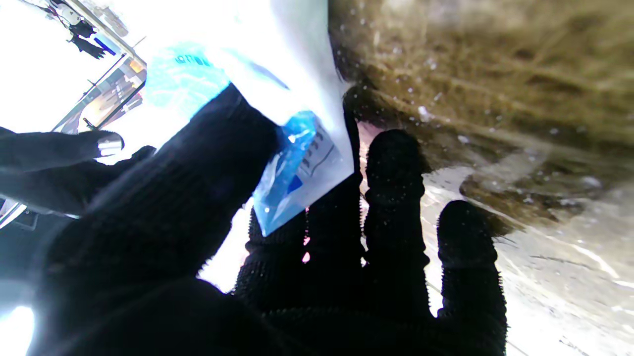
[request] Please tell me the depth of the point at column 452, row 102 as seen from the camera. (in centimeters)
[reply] Approx. 6.0 centimeters.
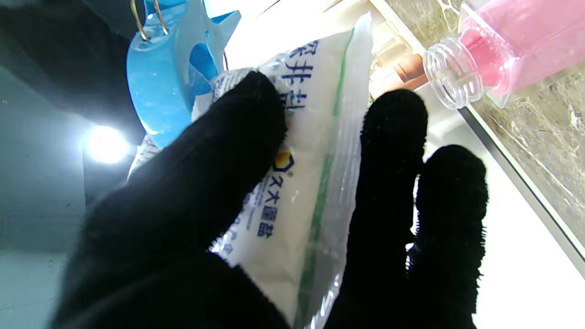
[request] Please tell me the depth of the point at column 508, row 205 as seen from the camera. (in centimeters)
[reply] Approx. 49.4 centimeters.
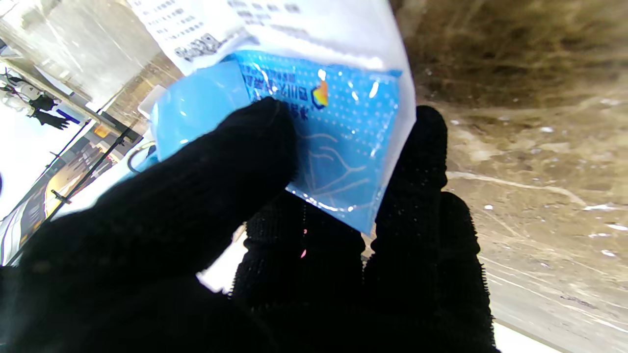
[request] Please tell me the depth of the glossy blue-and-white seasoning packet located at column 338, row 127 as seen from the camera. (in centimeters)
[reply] Approx. 8.2 centimeters.
